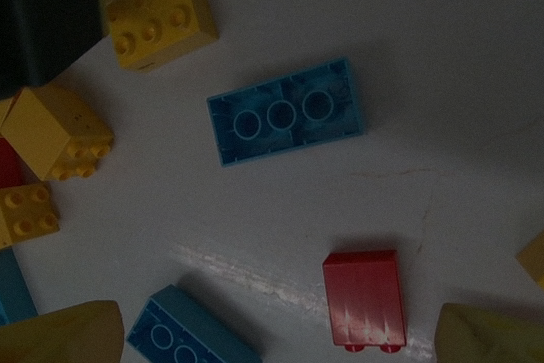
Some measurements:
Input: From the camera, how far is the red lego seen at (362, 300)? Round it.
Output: The depth at the red lego seen at (362, 300) is 7 inches.
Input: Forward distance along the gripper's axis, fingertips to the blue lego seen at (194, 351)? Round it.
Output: Along the tool axis, the blue lego seen at (194, 351) sits beyond the tool tip by 3 inches.
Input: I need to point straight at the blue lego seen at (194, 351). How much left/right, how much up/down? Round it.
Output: The in-plane displacement between the gripper axis and the blue lego seen at (194, 351) amounts to 2 inches left and 4 inches down.
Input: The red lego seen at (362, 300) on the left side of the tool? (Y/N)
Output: N
